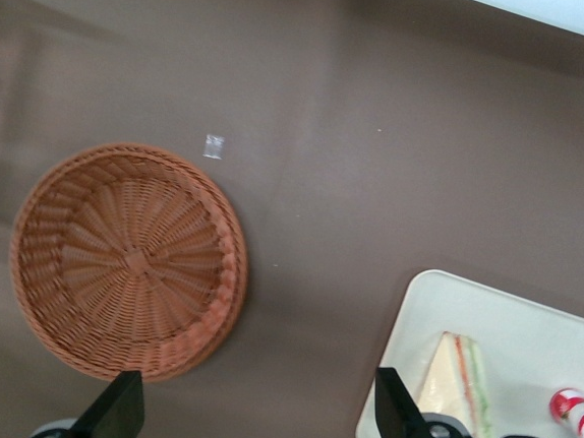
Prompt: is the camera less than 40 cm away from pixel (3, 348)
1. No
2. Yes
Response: 1. No

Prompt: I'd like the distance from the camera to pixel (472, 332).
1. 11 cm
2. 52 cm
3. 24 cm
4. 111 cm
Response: 2. 52 cm

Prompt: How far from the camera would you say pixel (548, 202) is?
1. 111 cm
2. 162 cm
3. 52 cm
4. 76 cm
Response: 3. 52 cm

